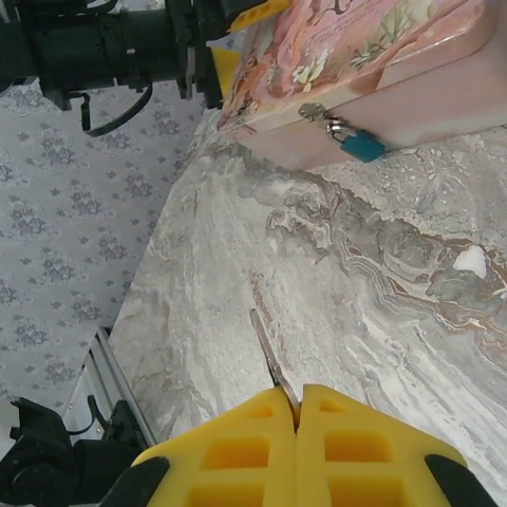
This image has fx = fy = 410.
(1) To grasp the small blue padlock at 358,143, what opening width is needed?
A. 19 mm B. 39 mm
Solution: A. 19 mm
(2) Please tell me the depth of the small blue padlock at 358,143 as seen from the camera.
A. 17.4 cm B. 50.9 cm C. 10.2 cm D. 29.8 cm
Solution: D. 29.8 cm
